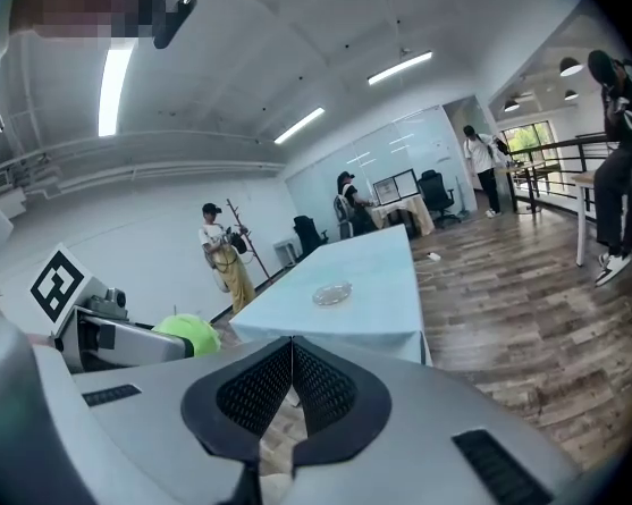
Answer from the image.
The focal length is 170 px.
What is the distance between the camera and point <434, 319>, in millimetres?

1269 mm.

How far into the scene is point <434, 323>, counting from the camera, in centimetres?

122.9 cm.

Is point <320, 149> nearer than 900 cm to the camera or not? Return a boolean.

True

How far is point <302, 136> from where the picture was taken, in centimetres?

404.0 cm.

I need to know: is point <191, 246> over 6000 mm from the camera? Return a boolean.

False

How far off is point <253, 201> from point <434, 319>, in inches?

158.7 in.

